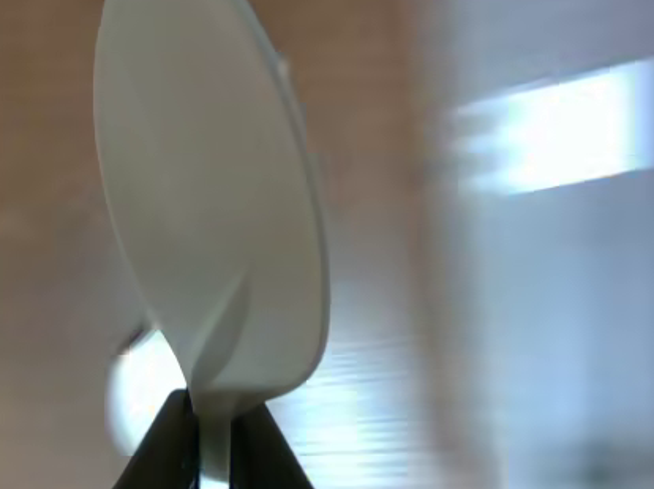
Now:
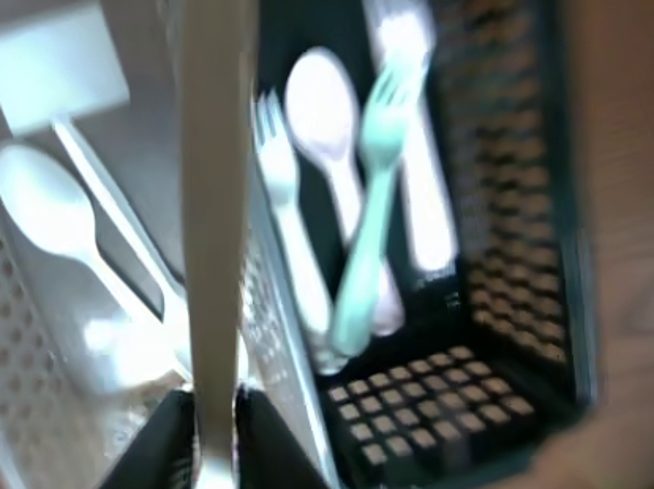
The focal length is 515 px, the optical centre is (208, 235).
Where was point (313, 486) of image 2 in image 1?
on the gripper
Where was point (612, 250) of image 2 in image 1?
out of view
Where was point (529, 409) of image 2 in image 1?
out of view
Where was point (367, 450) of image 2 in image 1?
out of view
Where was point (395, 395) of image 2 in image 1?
out of view
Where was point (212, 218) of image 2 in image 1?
moved
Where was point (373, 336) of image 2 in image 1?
out of view
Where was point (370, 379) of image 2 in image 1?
out of view
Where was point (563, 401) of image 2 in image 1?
out of view
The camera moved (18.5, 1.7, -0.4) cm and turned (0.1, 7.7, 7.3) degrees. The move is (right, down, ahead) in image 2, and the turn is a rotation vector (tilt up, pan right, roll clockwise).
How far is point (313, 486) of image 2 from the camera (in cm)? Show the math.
In image 1: it moves with the camera, so can't triangulate
Depth by eye ≈ 6.0 cm
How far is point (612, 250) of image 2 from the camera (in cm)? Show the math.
In image 1: out of view, so can't triangulate
Depth by eye ≈ 31.0 cm
